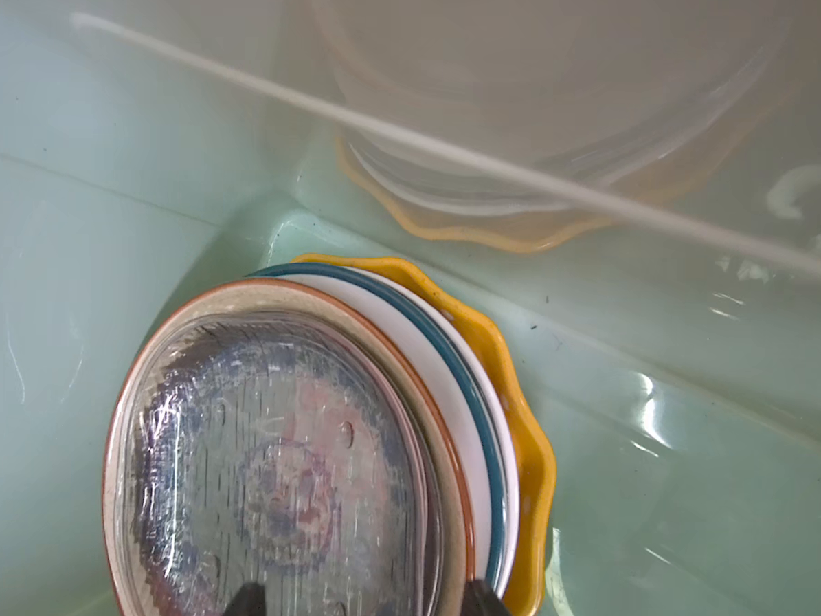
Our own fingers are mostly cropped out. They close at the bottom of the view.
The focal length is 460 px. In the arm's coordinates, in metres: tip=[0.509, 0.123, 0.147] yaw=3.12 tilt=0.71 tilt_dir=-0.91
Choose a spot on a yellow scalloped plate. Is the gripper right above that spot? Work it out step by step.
Yellow scalloped plate: pixel (536, 460)
Where the gripper would land: (456, 512)
Offset right in the picture ≈ 0.022 m
Offset up in the picture ≈ 0.013 m
Picture right, in the arm's axes = (cos(yaw), sin(yaw)) = (cos(3.12), sin(3.12)) = (-1.000, 0.022)
Picture up, in the arm's axes = (-sin(yaw), cos(yaw)) = (-0.022, -1.000)
Move = offset right × picture right + offset up × picture up = 0.022 × (-1.000, 0.022) + 0.013 × (-0.022, -1.000) = (-0.022, -0.013) m
Target = tip + move = (0.509, 0.123) + (-0.022, -0.013) = (0.487, 0.110) m
Distance to move = √((-0.022)² + (-0.013)²) = 0.026 m
Lined up (within 0.02 m)? 0.026 ≥ 0.02, so no
